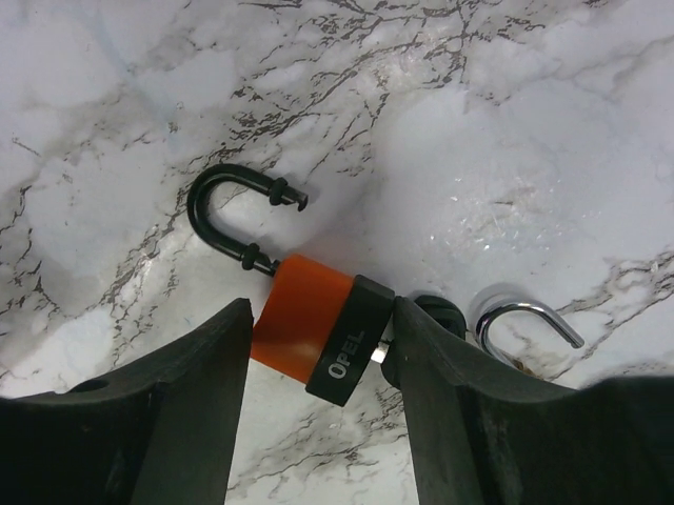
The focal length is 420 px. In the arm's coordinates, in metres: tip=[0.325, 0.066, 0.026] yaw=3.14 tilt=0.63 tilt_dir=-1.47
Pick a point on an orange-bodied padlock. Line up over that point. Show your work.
Orange-bodied padlock: pixel (319, 328)
Going straight down, the gripper lands at: (322, 309)
Gap right in the picture ≈ 0.000 m
Gap up in the picture ≈ -0.004 m
Picture right, in the arm's axes = (cos(yaw), sin(yaw)) = (cos(3.14), sin(3.14)) = (-1.000, 0.002)
Picture up, in the arm's axes = (-sin(yaw), cos(yaw)) = (-0.002, -1.000)
Move = gap right · picture right + gap up · picture up = 0.000 · (-1.000, 0.002) + (-0.004) · (-0.002, -1.000) = (0.000, 0.004) m
New position = tip + move = (0.325, 0.066) + (0.000, 0.004) = (0.325, 0.070) m
Distance to move = √(0.000² + 0.004²) = 0.004 m
Lined up to begin with (within 0.02 m)? 0.004 < 0.02, so yes
